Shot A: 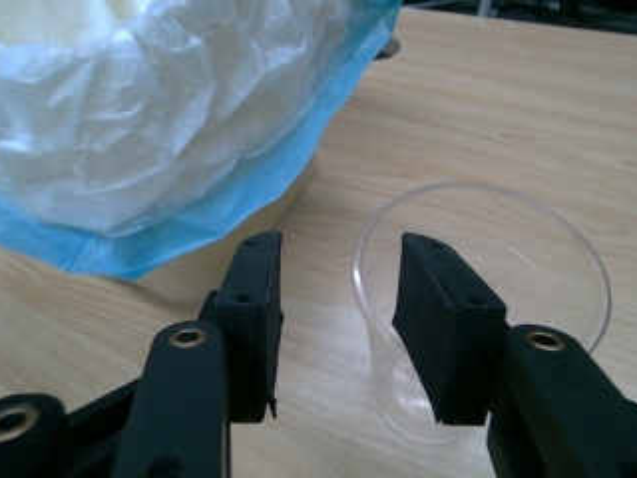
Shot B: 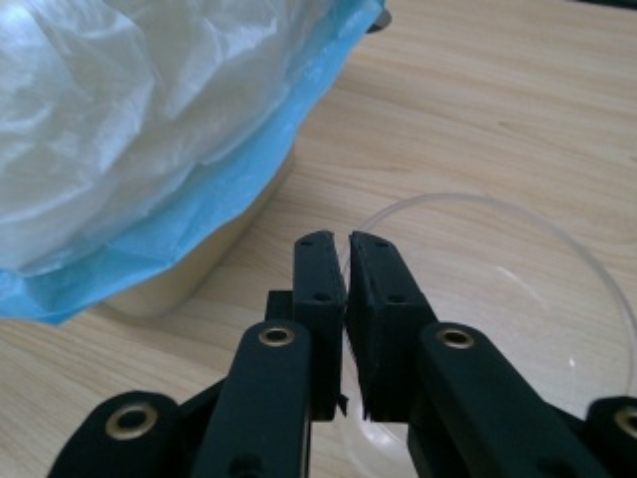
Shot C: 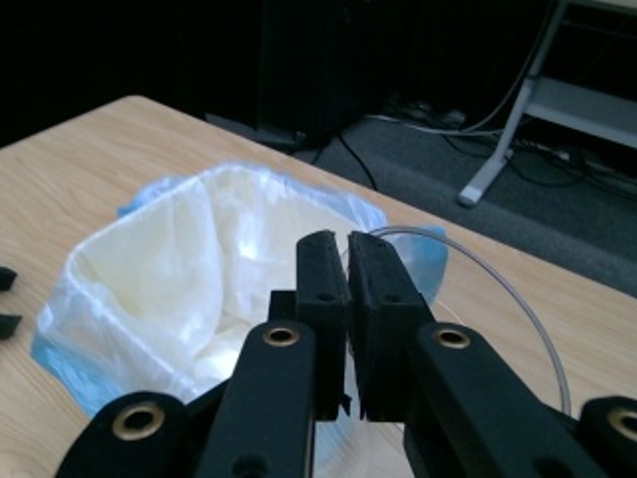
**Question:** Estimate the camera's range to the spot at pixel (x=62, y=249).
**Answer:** ~0.456 metres.

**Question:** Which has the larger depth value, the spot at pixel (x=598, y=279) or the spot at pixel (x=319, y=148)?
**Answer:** The spot at pixel (x=319, y=148).

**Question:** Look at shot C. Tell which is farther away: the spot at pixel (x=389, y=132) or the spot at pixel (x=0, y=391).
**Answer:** The spot at pixel (x=389, y=132).

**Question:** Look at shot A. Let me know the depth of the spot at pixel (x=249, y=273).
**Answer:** ~0.084 metres.

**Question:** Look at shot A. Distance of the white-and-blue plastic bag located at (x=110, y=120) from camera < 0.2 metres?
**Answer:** Yep.

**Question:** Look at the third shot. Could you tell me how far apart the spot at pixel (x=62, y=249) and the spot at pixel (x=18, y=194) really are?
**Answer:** ~0.131 metres.

